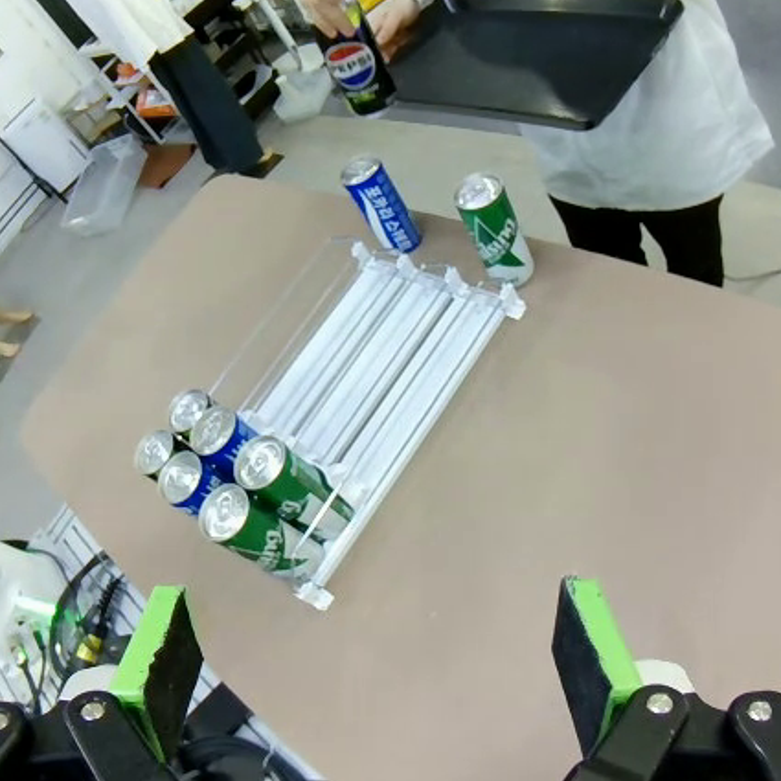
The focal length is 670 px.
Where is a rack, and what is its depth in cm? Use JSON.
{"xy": [392, 331], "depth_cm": 75.7}
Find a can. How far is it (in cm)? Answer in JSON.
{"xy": [482, 199], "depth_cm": 62.9}
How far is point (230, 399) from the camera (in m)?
0.82
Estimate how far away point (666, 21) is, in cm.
61.0
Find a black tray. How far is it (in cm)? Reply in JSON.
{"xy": [555, 57], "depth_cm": 67.4}
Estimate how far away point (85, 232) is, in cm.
325.0
